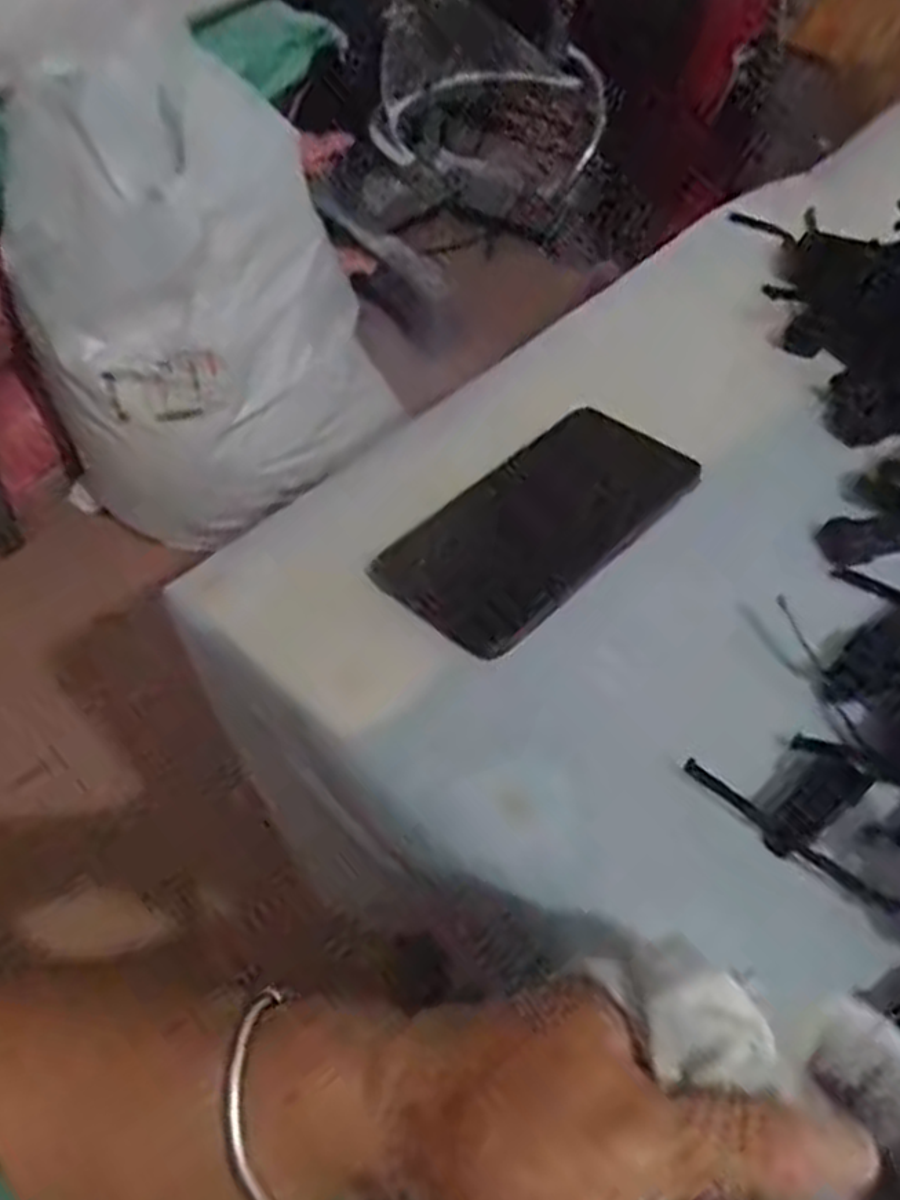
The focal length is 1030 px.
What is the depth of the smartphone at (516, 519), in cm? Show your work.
Opposite edges: (424, 622), (641, 432)
Physical size across the line of sight ≈ 14.2 cm
Size in pixels = √((641 − 424)² + (622 − 432)²) = 288 px
Depth = focal length × physical size / size in pixels = 1030 × 14.2 / 288 = 50.8 cm
